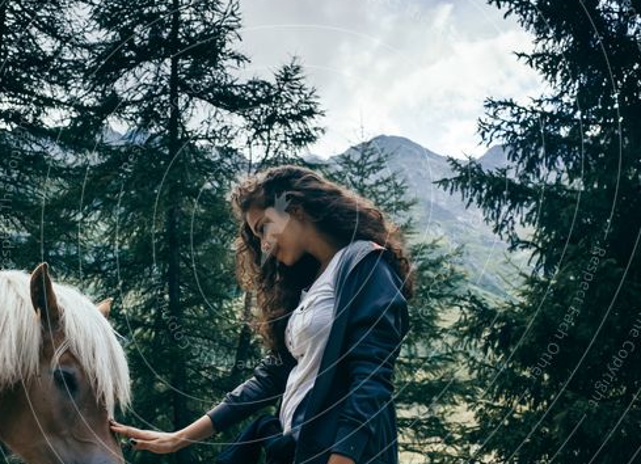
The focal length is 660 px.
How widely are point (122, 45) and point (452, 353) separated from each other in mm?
5182

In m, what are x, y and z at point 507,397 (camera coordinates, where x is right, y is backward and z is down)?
(1.28, -4.57, 1.15)

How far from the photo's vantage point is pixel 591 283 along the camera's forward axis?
397cm

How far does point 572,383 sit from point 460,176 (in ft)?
5.52

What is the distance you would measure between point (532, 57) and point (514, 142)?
0.58 metres

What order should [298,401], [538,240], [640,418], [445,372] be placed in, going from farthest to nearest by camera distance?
[445,372], [538,240], [640,418], [298,401]

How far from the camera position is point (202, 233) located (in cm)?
504

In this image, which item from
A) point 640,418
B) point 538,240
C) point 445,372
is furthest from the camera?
point 445,372

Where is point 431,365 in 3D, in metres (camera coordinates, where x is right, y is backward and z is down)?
(1.25, -7.46, 1.51)

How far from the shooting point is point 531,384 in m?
4.49

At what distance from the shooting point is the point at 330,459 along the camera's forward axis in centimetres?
150

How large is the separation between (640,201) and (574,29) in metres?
1.04

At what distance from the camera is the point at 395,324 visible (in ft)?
5.43

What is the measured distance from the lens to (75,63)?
3613mm

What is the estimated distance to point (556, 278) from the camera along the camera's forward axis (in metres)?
4.34

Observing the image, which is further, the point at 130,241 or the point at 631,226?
the point at 130,241

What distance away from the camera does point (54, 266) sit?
392 centimetres

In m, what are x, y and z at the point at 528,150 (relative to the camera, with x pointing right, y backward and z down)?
(1.27, -4.14, -0.49)

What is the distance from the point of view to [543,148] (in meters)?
4.10

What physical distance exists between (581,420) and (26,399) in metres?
2.91

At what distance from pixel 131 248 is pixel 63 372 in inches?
121

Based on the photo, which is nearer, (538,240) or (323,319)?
(323,319)

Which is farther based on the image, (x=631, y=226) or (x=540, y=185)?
(x=540, y=185)
